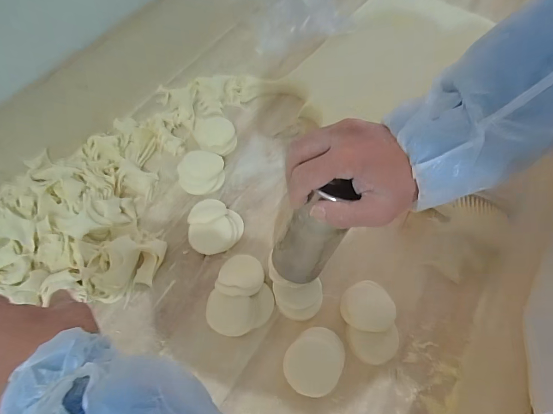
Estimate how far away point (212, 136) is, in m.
0.51
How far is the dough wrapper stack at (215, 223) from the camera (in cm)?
43.6
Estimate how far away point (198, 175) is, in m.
0.48
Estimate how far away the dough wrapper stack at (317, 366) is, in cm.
36.0
